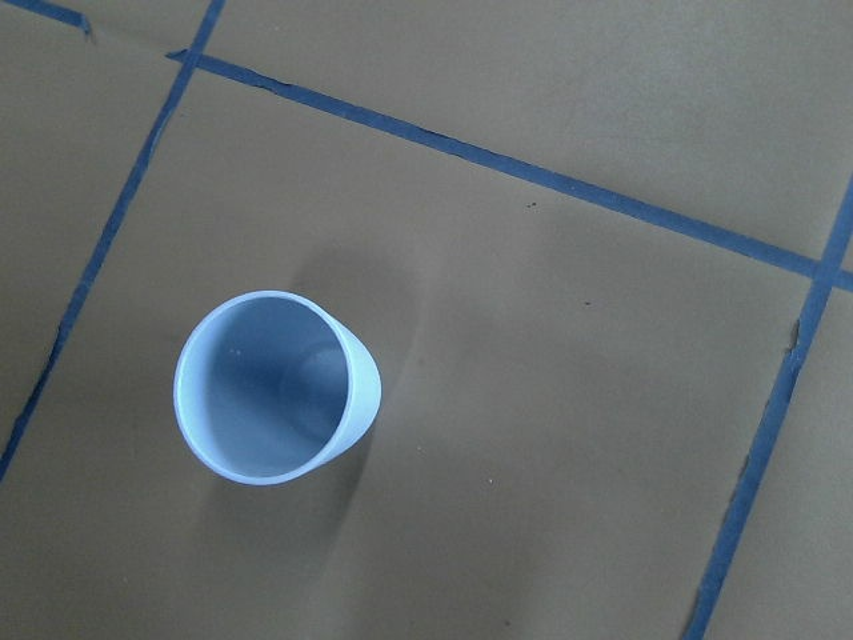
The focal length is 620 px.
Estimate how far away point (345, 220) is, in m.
0.366
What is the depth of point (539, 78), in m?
0.362
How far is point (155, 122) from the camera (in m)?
0.394
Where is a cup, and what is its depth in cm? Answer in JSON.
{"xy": [280, 387], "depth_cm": 34.4}
